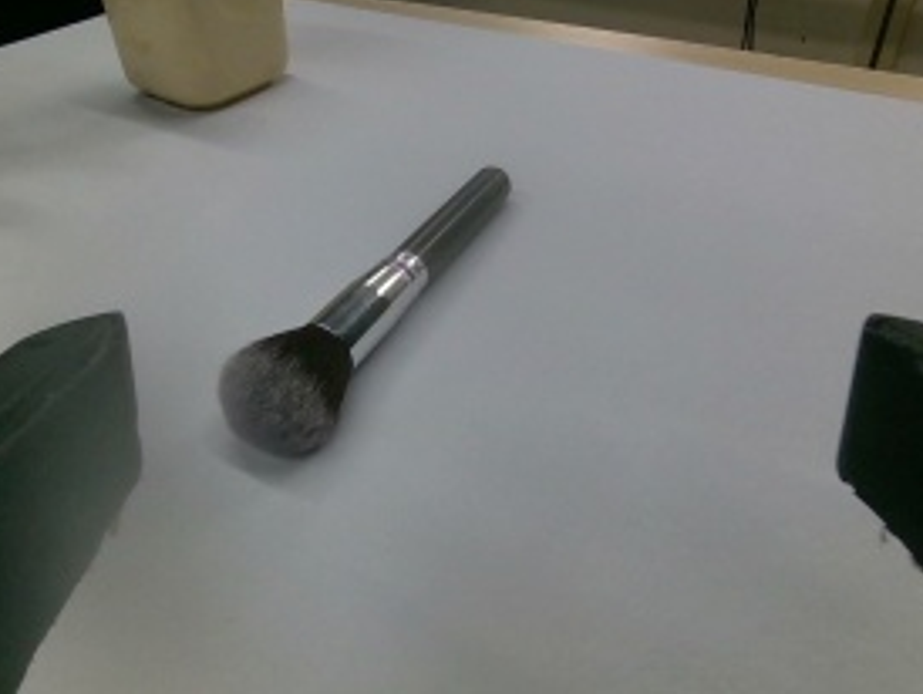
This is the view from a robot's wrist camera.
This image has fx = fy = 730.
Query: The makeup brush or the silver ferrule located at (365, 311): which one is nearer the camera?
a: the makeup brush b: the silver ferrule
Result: a
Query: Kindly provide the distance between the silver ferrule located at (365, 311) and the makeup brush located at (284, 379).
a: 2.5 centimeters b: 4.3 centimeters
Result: b
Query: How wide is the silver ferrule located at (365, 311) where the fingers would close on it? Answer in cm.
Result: 1.8 centimeters.
